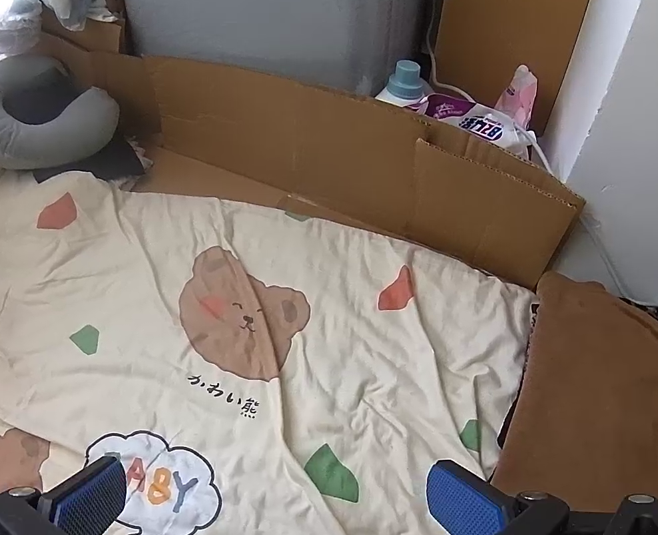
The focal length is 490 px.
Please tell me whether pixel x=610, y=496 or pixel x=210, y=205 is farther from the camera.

Pixel x=210, y=205

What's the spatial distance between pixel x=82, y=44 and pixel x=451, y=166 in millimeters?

671 millimetres

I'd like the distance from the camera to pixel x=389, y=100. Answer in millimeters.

726 millimetres

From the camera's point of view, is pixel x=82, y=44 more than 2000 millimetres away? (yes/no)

No

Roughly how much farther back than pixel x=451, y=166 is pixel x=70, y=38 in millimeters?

119 millimetres

